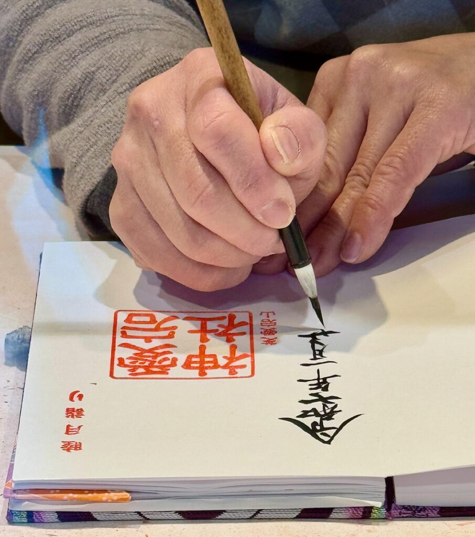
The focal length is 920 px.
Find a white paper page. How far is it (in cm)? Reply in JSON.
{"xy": [199, 504], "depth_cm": 28.2}
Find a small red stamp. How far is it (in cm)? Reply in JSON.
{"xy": [181, 345], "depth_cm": 32.6}
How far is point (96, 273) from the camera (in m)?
0.36
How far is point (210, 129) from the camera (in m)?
0.29
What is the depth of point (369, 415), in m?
0.29
